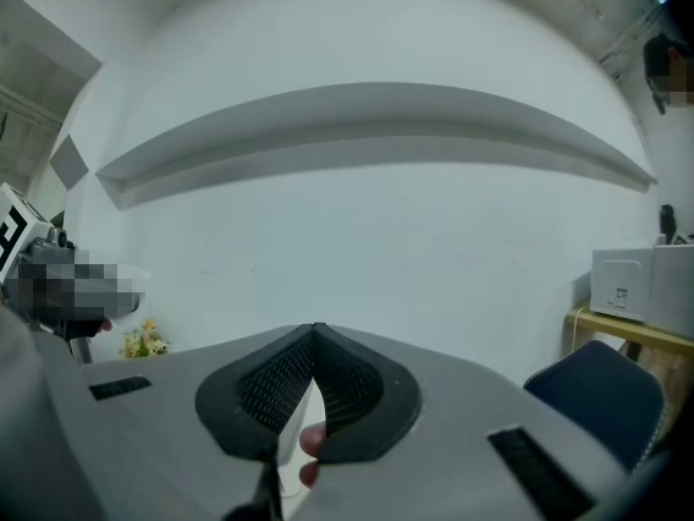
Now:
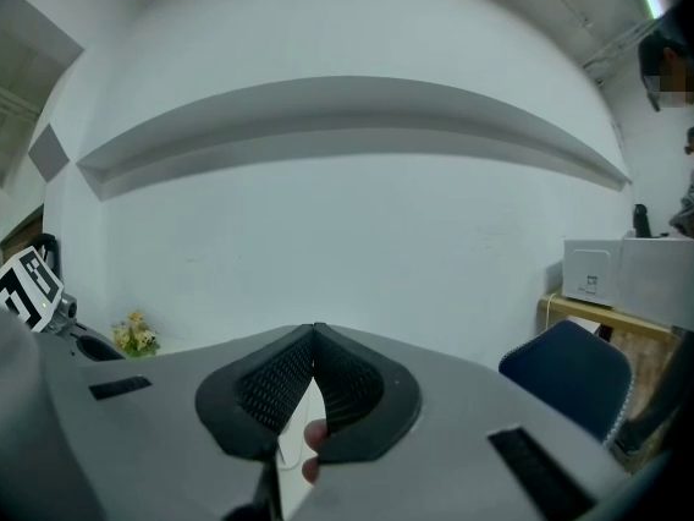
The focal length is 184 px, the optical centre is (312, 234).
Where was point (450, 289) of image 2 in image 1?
[476, 306]
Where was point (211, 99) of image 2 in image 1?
[225, 111]
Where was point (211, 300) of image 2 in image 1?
[226, 312]
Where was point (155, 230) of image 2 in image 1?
[173, 241]
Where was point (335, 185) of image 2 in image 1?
[354, 196]
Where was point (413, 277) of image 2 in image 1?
[437, 293]
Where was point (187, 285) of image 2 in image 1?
[202, 296]
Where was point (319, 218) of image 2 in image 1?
[337, 231]
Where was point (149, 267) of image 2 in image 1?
[166, 276]
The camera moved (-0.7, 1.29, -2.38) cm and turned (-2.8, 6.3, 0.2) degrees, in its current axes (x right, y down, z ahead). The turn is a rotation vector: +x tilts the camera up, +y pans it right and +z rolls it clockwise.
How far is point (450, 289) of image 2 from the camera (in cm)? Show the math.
Same point in image 1: (476, 306)
Lens distortion: too large to triangulate
Depth by eye ≈ 50.7 cm
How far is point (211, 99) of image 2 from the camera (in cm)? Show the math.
Same point in image 1: (225, 111)
Lens distortion: too large to triangulate
Depth by eye ≈ 40.0 cm
